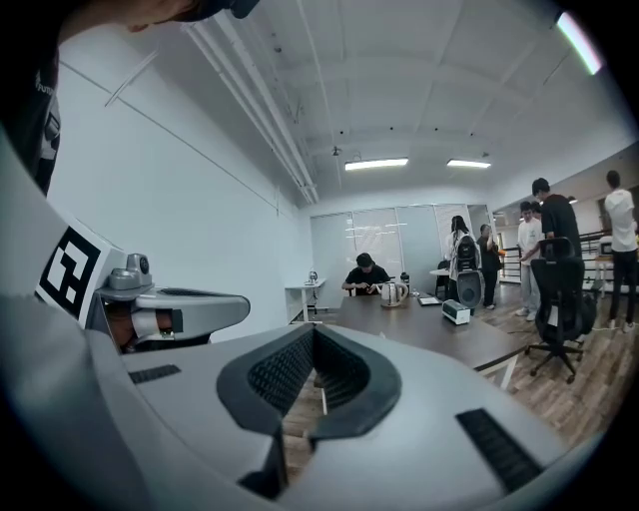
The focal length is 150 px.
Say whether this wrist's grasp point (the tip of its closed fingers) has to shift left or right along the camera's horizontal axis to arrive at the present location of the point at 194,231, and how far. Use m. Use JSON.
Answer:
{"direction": "left", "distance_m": 1.017}

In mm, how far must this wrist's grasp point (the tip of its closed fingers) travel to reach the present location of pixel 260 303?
2003

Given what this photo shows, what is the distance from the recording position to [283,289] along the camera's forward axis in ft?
8.404

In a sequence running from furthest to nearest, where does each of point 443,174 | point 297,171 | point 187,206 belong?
point 443,174 > point 297,171 > point 187,206

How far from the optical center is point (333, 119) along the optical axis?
237.0 centimetres

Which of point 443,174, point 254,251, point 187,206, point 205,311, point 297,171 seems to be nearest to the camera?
point 205,311

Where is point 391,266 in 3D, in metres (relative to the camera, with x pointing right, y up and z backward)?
(1.841, -0.382, -3.481)

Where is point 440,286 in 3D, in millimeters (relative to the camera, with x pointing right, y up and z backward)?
(3087, -887, -3098)

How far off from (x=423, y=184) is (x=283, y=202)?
3.749m

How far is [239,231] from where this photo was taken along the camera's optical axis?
162.4 centimetres

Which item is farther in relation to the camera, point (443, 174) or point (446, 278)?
point (443, 174)

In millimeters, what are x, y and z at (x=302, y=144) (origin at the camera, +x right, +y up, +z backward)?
(-271, 1922, -2358)

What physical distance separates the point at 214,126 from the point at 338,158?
111.07 inches

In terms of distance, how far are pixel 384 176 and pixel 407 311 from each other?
389.0 centimetres

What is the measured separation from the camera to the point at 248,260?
68.39 inches

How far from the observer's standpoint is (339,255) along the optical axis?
12.294 ft

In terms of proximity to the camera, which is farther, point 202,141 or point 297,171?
point 297,171

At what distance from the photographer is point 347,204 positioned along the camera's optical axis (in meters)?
3.808

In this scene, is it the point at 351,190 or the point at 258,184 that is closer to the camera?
the point at 258,184

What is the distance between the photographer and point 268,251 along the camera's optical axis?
87.35 inches

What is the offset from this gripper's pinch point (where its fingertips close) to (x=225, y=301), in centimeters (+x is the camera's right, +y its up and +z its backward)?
(-7.8, 0.6, -1.6)

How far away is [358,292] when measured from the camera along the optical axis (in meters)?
2.068

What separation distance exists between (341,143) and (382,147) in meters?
0.960

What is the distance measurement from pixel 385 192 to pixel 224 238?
384.4cm

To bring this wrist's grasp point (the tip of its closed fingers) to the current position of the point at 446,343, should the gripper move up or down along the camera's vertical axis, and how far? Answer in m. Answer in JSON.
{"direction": "down", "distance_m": 0.327}

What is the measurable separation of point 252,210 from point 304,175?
1307 millimetres

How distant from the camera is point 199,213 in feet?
3.589
